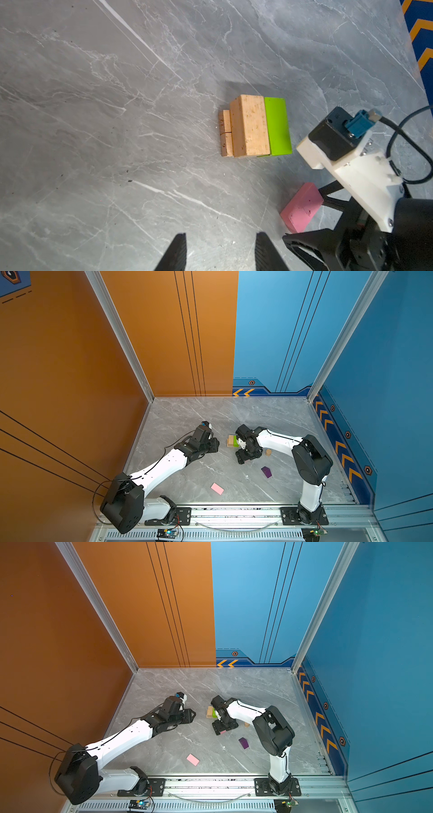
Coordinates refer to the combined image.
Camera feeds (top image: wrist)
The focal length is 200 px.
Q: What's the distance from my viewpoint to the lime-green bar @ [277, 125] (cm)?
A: 21.6 centimetres.
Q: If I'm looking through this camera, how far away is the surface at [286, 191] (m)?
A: 0.260 metres.
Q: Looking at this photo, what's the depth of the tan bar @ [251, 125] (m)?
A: 0.203 metres.
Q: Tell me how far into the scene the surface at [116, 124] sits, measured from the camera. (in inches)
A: 7.7 inches.
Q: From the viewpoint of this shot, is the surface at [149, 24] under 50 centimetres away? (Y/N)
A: Y.
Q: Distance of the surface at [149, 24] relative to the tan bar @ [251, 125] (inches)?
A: 6.2 inches.
